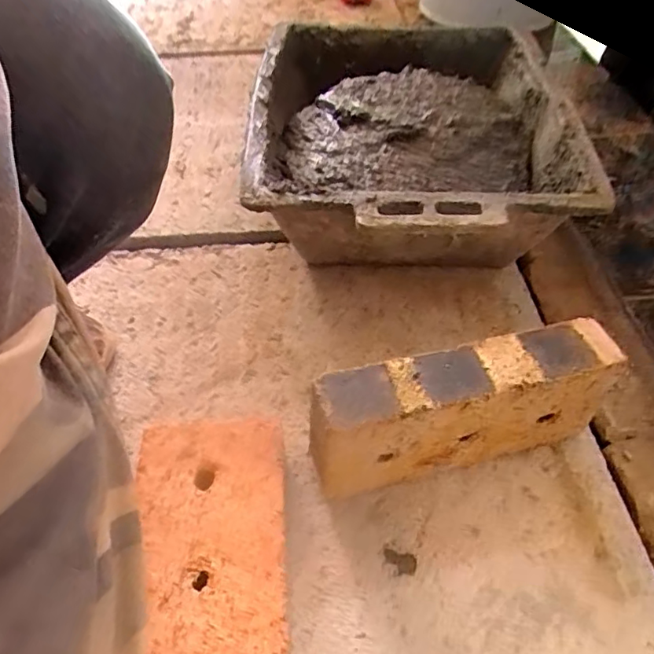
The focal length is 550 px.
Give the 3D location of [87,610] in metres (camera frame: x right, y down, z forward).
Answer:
(-0.084, 0.099, 0.194)

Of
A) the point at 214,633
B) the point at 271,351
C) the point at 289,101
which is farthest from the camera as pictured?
the point at 289,101

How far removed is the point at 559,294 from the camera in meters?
0.604

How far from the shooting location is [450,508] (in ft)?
1.475

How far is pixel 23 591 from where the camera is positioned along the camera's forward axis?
0.582 feet

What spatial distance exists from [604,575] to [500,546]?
0.077 m

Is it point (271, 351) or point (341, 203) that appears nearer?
point (341, 203)

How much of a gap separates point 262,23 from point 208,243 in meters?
0.600

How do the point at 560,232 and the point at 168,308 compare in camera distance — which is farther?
the point at 560,232

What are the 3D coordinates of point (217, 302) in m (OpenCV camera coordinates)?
(-0.120, -0.027, 0.602)

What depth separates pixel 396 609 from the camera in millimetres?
402

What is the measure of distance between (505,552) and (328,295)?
31.4 centimetres

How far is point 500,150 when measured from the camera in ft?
2.013

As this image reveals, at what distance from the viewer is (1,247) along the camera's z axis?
16.0 cm

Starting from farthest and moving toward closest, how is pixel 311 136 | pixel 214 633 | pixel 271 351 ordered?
pixel 311 136 → pixel 271 351 → pixel 214 633

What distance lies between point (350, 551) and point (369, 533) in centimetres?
2.0

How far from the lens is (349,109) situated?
2.256 ft

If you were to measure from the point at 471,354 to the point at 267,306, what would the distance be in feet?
0.813

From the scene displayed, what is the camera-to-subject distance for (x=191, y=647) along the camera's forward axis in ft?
1.110

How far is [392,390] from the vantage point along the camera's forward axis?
15.58 inches

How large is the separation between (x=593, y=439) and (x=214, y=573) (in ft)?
1.140

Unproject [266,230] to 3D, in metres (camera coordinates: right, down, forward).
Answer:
(-0.074, -0.119, 0.681)

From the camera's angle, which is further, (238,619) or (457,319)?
(457,319)
